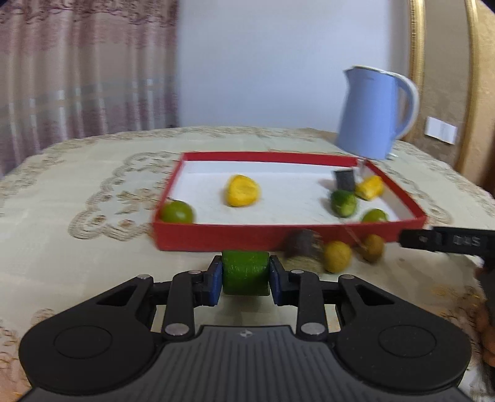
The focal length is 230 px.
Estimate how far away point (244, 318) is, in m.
0.152
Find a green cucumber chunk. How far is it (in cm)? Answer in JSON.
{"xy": [244, 273], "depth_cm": 12.9}
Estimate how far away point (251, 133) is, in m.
0.604
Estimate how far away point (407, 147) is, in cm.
70.4
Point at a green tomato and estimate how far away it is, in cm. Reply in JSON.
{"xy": [177, 212], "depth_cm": 21.3}
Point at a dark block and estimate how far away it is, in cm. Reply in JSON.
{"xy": [343, 179], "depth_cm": 31.0}
